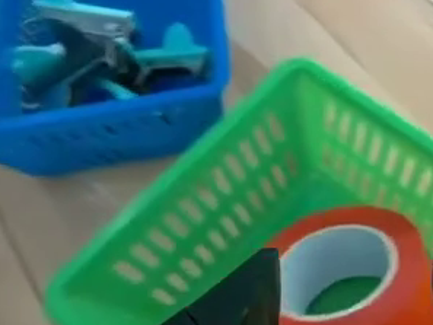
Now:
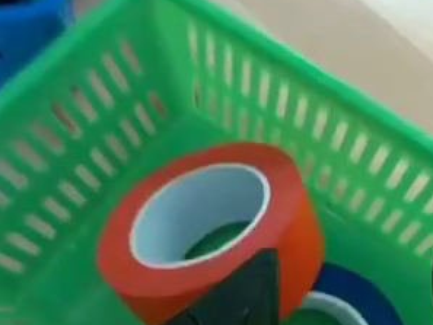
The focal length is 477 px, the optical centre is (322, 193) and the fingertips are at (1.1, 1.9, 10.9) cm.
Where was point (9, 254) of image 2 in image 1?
[166, 290]
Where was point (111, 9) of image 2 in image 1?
[266, 91]
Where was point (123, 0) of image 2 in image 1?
[275, 83]
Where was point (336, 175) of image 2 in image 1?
out of view
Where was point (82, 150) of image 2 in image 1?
[229, 205]
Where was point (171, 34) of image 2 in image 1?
[309, 106]
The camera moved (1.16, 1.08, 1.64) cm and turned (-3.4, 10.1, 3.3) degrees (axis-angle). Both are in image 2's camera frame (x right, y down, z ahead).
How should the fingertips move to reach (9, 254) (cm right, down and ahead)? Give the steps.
Same point in image 1: (166, 290)
Lens distortion: small
With the camera's turn undone = (166, 290) rotated by (3.4, -10.1, -3.3) degrees = (74, 279)
Parallax in x = 74 - 9 = 65 px
Pixels from centre = 74 - 322 = -248 px
Depth = (focal length · move right - pixels from centre · move ahead) / parallax = (477 · 1.16 - (-248) · 1.64) / 65 = (553.32 - (-406.72)) / 65 = 960.04 / 65 = 14.8 cm
Right of the camera = (x - centre x) · depth / focal length = (9 - 322) · 14.8 / 477 = -9.7 cm
Down from the camera = (y - centre y) · depth / focal length = (254 - 193) · 14.8 / 477 = 1.9 cm
From the fingertips = (right, down, depth) - fingertips = (-9.7, 1.9, 14.8) - (1.1, 1.9, 10.9) = (-10.8, 0.0, 3.9) cm
Between the fingers? no
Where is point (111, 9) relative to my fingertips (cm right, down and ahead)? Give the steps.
Same point in image 1: (266, 91)
Lens distortion: small
With the camera's turn undone = (266, 91) rotated by (3.4, -10.1, -3.3) degrees = (169, 62)
Parallax in x = 169 - 111 = 58 px
Pixels from centre = 169 - 322 = -153 px
Depth = (focal length · move right - pixels from centre · move ahead) / parallax = (477 · 1.16 - (-153) · 1.64) / 58 = (553.32 - (-250.92)) / 58 = 804.24 / 58 = 13.9 cm
Right of the camera = (x - centre x) · depth / focal length = (111 - 322) · 13.9 / 477 = -6.1 cm
Down from the camera = (y - centre y) · depth / focal length = (9 - 193) · 13.9 / 477 = -5.4 cm
From the fingertips = (right, down, depth) - fingertips = (-6.1, -5.4, 13.9) - (1.1, 1.9, 10.9) = (-7.2, -7.3, 3.0) cm
Between the fingers? no
